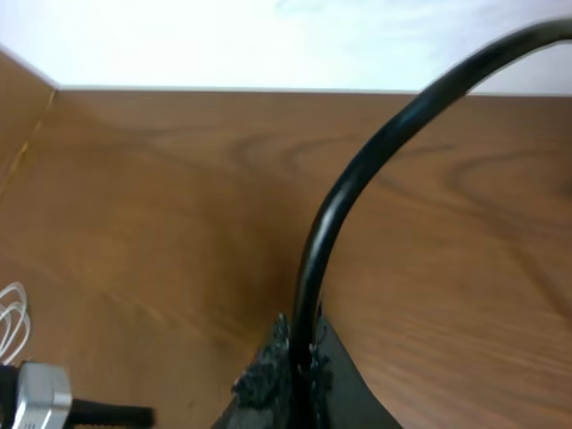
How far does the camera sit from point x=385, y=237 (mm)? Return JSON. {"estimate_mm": 419}
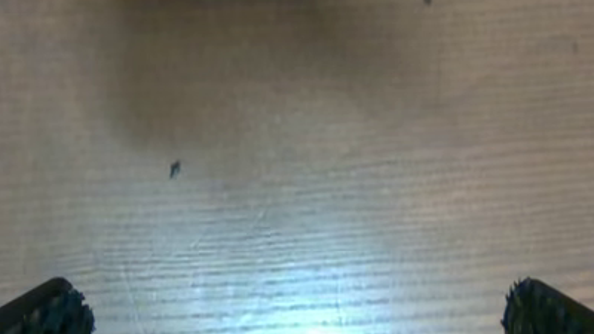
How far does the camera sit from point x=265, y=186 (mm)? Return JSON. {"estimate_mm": 206}
